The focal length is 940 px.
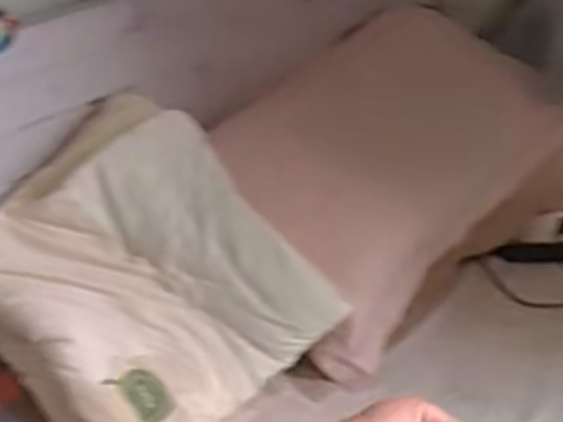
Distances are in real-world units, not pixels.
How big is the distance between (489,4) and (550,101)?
1.051 feet

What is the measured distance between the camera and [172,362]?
49.66 inches

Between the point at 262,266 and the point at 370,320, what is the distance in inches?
7.26

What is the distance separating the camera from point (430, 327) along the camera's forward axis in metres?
1.432

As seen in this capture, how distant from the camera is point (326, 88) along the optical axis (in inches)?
67.96

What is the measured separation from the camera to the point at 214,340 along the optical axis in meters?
1.299

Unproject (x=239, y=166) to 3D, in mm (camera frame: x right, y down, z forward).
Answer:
(-69, -73, 1534)

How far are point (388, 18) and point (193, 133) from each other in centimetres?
59.4

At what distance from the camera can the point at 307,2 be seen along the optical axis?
1.723 m

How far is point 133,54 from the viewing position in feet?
4.991

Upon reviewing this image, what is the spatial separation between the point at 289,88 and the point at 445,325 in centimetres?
53.7

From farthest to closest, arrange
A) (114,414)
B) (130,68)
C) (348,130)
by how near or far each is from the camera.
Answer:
(348,130) → (130,68) → (114,414)

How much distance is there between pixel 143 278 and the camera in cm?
133.3

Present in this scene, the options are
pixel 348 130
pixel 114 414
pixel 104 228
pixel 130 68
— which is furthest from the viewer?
pixel 348 130

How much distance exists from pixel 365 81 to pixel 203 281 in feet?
2.007

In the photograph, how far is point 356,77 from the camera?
5.723 ft

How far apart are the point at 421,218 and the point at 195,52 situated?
47.2 centimetres

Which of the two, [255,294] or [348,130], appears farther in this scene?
[348,130]

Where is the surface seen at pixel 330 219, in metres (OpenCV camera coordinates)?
(0.077, 0.014, 1.493)

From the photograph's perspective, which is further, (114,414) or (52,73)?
(52,73)

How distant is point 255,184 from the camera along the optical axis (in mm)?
1510

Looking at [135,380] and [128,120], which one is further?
[128,120]

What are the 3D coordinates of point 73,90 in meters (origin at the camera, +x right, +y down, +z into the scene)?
(-0.327, -0.191, 1.467)
